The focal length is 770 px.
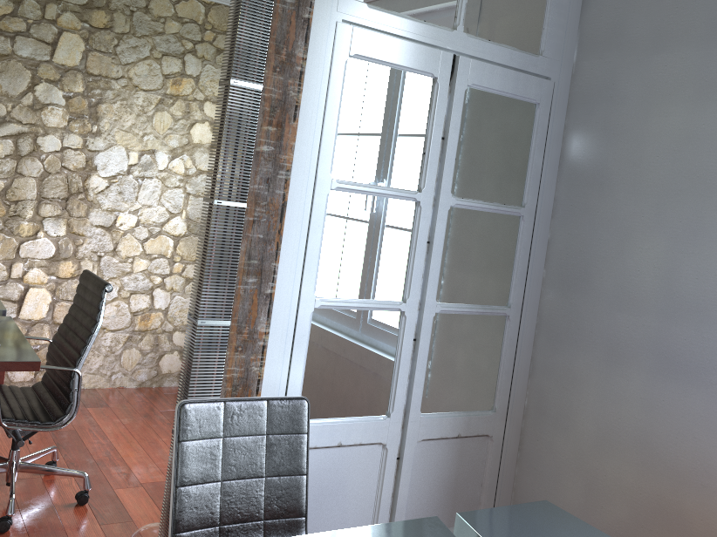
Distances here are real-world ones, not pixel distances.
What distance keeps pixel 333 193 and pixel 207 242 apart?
494mm

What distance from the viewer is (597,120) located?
3.16 metres

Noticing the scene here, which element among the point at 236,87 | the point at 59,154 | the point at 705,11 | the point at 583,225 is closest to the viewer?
the point at 236,87

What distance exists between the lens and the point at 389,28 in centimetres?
278

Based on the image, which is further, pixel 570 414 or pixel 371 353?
pixel 570 414

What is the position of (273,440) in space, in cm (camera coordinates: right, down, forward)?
(-26, 52, 241)

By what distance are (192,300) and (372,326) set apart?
0.71m

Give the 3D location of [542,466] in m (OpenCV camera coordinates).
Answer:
(0.78, 0.84, 3.33)

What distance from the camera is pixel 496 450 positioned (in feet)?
11.1

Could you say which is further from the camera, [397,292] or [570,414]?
[570,414]

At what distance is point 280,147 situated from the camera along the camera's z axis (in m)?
2.63

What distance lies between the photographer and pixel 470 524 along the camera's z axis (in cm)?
232

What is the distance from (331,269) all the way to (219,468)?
83 centimetres

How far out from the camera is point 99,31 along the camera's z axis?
5.06m

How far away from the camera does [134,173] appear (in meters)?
5.33

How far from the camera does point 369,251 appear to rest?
114 inches

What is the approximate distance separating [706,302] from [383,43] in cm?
148

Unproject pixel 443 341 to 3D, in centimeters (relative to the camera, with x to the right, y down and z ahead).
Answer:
(35, 29, 315)

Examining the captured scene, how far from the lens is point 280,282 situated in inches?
107

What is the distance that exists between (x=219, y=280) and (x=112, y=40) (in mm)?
3193

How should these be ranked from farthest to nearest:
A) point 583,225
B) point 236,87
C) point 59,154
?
1. point 59,154
2. point 583,225
3. point 236,87

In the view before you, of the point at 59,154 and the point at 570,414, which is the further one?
the point at 59,154

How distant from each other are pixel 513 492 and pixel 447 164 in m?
1.50
